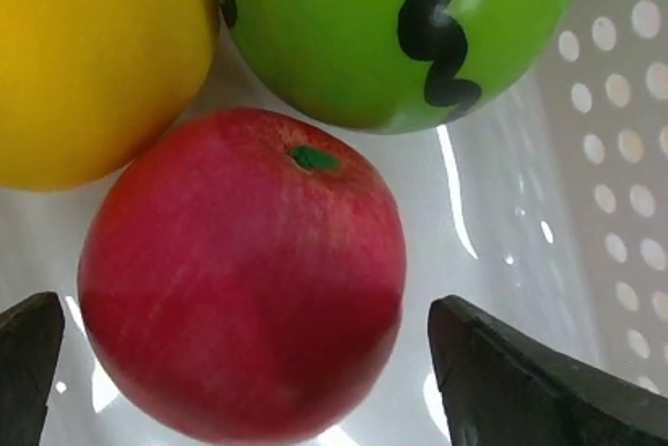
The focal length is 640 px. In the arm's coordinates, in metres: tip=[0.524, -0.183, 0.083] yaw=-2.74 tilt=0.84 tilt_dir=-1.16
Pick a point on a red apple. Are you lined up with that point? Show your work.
Red apple: at (242, 264)
Where the gripper would land if it went straight down: (246, 314)
Error right in the picture ≈ 0.000 m
Error up in the picture ≈ 0.014 m
Picture right, in the arm's axes = (cos(yaw), sin(yaw)) = (cos(-2.74), sin(-2.74)) = (-0.920, -0.391)
Picture up, in the arm's axes = (-sin(yaw), cos(yaw)) = (0.391, -0.920)
Move = error right × picture right + error up × picture up = 0.000 × (-0.920, -0.391) + 0.014 × (0.391, -0.920) = (0.005, -0.013) m
Goal = tip + move = (0.524, -0.183) + (0.005, -0.013) = (0.529, -0.196) m
Length of the move = √(0.005² + (-0.013)²) = 0.014 m
Lined up (within 0.02 m)? 0.014 < 0.02, so yes
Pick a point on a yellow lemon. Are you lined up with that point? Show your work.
Yellow lemon: at (56, 34)
Where the gripper would land if it went straight down: (246, 314)
Error right in the picture ≈ -0.040 m
Error up in the picture ≈ 0.062 m
Picture right, in the arm's axes = (cos(yaw), sin(yaw)) = (cos(-2.74), sin(-2.74)) = (-0.920, -0.391)
Picture up, in the arm's axes = (-sin(yaw), cos(yaw)) = (0.391, -0.920)
Move = error right × picture right + error up × picture up = -0.040 × (-0.920, -0.391) + 0.062 × (0.391, -0.920) = (0.061, -0.041) m
Goal = tip + move = (0.524, -0.183) + (0.061, -0.041) = (0.585, -0.224) m
Length of the move = √(0.061² + (-0.041)²) = 0.073 m
Lined up (within 0.02 m)? 0.073 ≥ 0.02, so no
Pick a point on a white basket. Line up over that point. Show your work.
White basket: at (585, 207)
Where the gripper would land if it went straight down: (246, 314)
Error right in the picture ≈ 0.100 m
Error up in the picture ≈ 0.026 m
Picture right, in the arm's axes = (cos(yaw), sin(yaw)) = (cos(-2.74), sin(-2.74)) = (-0.920, -0.391)
Picture up, in the arm's axes = (-sin(yaw), cos(yaw)) = (0.391, -0.920)
Move = error right × picture right + error up × picture up = 0.100 × (-0.920, -0.391) + 0.026 × (0.391, -0.920) = (-0.082, -0.063) m
Goal = tip + move = (0.524, -0.183) + (-0.082, -0.063) = (0.442, -0.246) m
Length of the move = √((-0.082)² + (-0.063)²) = 0.103 m
Lined up already (within 0.02 m)? 0.103 ≥ 0.02, so no
